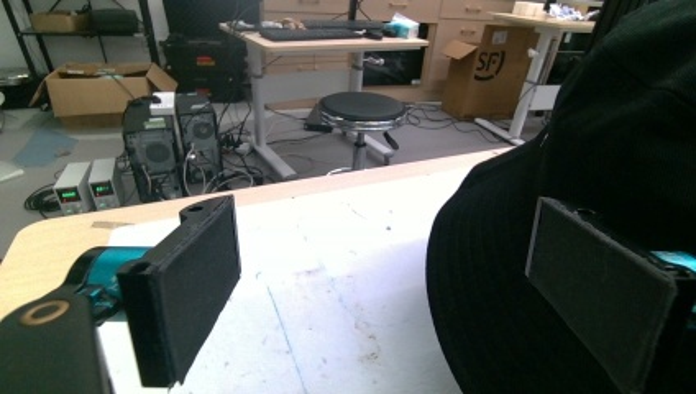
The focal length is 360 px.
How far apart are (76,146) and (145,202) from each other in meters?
0.874

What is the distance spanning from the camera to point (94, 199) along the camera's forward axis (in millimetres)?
1325

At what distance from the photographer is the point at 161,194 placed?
1.365 meters

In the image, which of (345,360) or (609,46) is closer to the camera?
(609,46)

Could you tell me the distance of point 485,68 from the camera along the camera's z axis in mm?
2463

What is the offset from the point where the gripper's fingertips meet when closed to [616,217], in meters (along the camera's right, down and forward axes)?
(0.091, 0.002, 0.020)

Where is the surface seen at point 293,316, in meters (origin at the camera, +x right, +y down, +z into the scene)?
(-0.042, 0.095, 0.280)

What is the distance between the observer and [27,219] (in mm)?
1312

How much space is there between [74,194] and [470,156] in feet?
4.503

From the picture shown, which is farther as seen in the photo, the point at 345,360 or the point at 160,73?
the point at 160,73

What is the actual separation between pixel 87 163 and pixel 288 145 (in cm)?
96.3

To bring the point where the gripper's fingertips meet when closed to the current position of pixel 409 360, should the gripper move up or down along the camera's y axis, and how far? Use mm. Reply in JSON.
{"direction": "down", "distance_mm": 112}

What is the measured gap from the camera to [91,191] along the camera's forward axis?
131.2cm

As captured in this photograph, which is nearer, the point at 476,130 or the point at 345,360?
the point at 345,360

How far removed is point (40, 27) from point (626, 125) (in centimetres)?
282.7

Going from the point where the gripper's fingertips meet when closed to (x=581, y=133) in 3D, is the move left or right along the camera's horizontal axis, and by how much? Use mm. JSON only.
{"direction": "right", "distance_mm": 87}

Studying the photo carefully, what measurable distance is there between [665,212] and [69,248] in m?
0.452

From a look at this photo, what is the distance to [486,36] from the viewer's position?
235.3 centimetres

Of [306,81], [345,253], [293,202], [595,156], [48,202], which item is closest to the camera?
[595,156]

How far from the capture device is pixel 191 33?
244.4 cm

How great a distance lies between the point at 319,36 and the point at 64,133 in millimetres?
1569

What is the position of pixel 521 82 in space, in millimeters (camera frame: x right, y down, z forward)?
(1286, -829, 2602)

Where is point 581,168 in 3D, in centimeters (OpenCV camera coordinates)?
(9.8, -1.1, 14.7)

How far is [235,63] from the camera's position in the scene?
8.085 feet

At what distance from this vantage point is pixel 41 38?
2.149m

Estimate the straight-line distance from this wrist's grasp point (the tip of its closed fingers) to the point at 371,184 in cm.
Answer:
35.9

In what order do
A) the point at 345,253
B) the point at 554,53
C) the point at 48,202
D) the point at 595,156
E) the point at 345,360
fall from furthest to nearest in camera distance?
the point at 554,53
the point at 48,202
the point at 345,253
the point at 345,360
the point at 595,156
